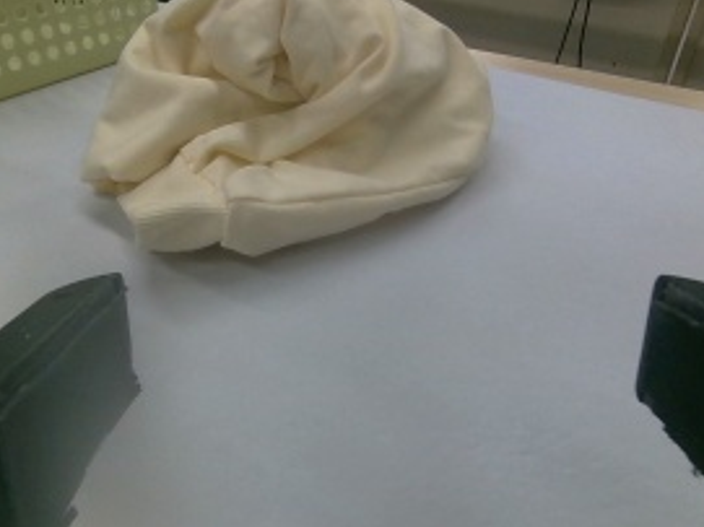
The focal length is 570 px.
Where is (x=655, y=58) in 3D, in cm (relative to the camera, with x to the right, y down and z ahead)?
(69.3, -46.9, 130.3)

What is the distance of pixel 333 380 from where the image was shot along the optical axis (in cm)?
19.2

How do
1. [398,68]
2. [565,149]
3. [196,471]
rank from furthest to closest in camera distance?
[565,149]
[398,68]
[196,471]

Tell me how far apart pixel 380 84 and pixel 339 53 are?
0.023 metres

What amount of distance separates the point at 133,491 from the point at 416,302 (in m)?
0.120

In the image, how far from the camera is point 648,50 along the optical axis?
1302 millimetres

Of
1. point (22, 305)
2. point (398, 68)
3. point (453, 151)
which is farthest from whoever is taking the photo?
point (453, 151)

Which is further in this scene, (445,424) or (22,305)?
(22,305)

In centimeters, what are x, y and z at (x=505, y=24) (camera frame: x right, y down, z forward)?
(38.1, -59.5, 141.1)

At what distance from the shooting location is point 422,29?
0.271 metres

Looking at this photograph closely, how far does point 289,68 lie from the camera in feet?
0.829

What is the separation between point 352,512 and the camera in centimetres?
15.6

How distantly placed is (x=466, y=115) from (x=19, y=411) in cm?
25.7

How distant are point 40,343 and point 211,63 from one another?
8.68 inches

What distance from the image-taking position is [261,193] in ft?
0.738

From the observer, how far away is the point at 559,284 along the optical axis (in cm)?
23.4

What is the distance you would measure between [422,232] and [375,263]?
33 mm

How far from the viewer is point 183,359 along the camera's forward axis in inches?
7.84

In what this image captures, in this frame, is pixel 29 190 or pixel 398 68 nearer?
pixel 398 68

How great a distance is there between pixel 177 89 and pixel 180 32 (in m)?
0.031

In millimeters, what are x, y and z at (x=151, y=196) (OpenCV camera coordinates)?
(-86, -29, 240)

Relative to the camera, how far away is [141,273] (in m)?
0.236

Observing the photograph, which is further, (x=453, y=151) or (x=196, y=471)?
(x=453, y=151)
